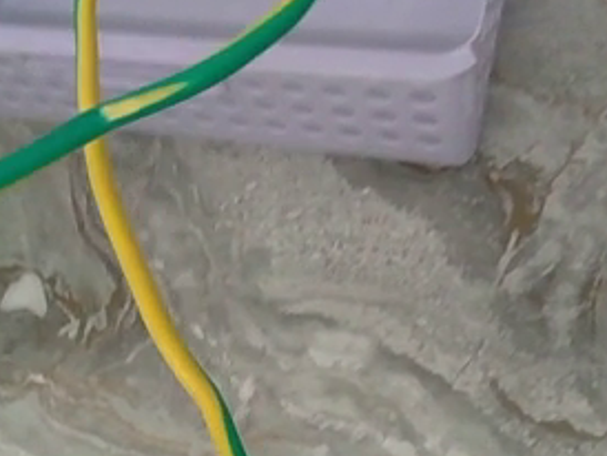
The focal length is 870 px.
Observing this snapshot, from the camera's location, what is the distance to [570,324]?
0.984 feet

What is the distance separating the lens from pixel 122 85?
30.3 centimetres

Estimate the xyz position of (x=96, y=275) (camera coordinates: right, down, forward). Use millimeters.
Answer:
(-84, 19, 347)

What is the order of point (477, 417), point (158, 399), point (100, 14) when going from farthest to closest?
point (100, 14), point (158, 399), point (477, 417)

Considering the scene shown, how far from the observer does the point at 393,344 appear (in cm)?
31.0

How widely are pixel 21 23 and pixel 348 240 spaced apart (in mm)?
197

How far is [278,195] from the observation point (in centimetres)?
34.6

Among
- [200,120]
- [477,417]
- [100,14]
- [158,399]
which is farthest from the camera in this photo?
[100,14]

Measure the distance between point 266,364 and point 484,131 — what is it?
0.123m

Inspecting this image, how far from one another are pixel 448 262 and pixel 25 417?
17.1cm

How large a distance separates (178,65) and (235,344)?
0.105 metres

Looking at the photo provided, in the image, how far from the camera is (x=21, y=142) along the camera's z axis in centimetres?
38.4

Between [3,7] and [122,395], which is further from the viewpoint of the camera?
[3,7]

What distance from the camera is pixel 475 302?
0.310m

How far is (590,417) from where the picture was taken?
0.285 metres

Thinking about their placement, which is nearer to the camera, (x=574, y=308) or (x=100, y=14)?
(x=574, y=308)

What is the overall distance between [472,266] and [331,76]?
3.72 inches

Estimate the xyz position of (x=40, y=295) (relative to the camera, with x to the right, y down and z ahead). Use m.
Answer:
(-0.107, 0.028, 0.349)

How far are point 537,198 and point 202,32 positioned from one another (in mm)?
163

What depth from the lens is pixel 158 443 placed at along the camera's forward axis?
12.28 inches

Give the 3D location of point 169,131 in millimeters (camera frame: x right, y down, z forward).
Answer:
(-56, -40, 363)

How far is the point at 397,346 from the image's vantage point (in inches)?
12.17

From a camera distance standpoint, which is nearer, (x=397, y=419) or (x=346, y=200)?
(x=397, y=419)
